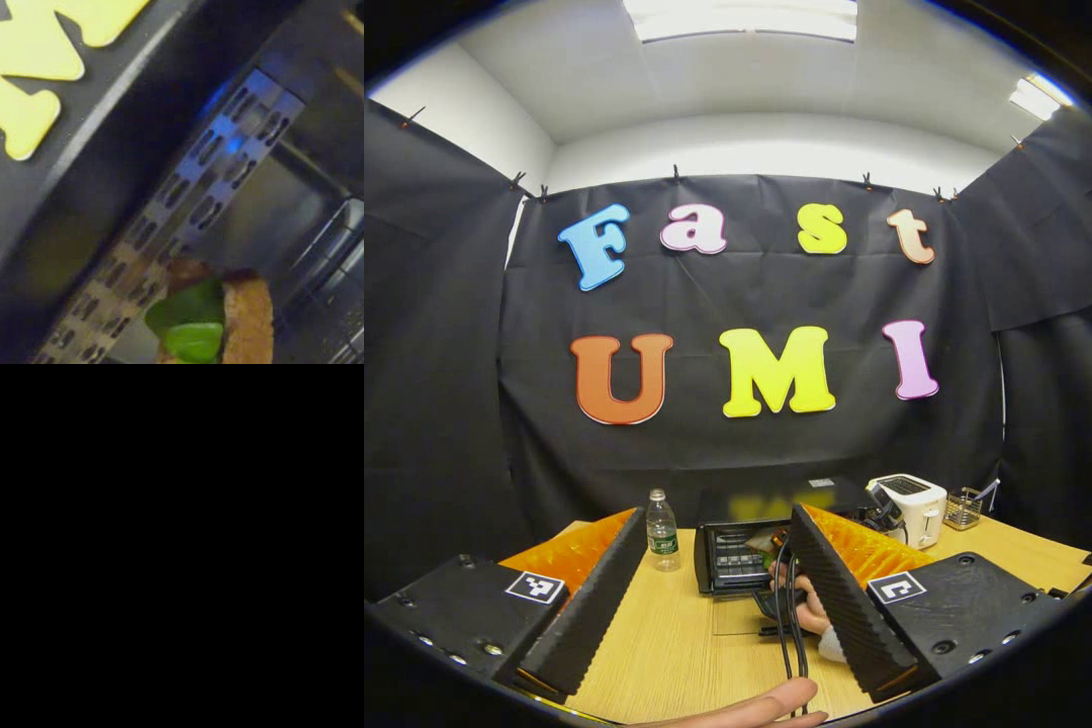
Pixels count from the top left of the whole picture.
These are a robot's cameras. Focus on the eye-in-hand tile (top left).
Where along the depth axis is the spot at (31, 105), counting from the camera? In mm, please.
562 millimeters
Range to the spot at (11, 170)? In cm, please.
56.9 centimeters
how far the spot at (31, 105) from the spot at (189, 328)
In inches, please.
21.5 inches
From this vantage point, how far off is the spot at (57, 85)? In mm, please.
559 millimeters
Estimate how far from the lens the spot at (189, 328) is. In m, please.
0.102 meters
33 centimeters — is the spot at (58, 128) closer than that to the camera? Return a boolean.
False
